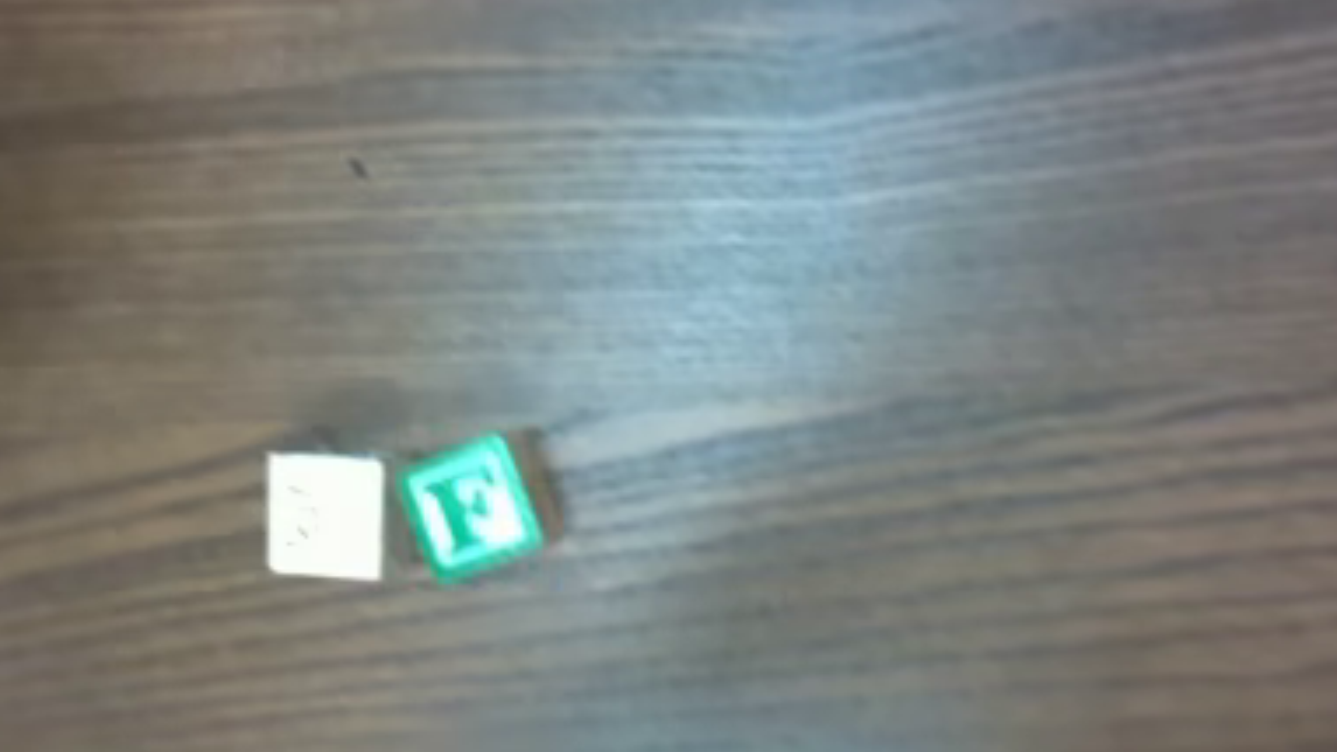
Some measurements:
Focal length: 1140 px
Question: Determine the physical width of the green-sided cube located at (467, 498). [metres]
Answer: Approx. 0.03 metres.

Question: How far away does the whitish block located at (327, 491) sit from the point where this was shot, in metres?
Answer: Approx. 0.28 metres.

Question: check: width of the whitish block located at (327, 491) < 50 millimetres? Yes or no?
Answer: Yes.

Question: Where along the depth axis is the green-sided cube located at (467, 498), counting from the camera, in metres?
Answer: Approx. 0.28 metres.

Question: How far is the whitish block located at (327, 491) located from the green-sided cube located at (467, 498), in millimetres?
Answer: Approx. 36 millimetres.

